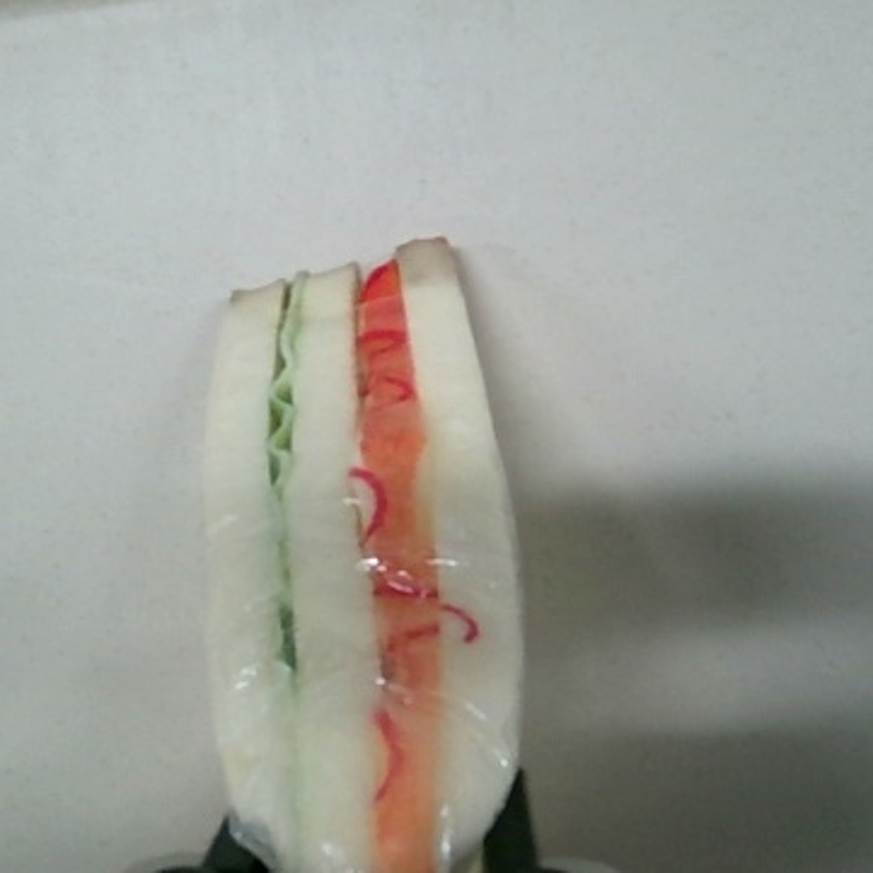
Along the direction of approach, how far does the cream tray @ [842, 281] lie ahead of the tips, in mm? 42 millimeters
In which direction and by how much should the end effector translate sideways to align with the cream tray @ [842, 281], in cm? Right 9.0 centimeters
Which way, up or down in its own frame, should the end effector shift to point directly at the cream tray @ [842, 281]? Up
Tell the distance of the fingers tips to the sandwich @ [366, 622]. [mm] 46 millimeters
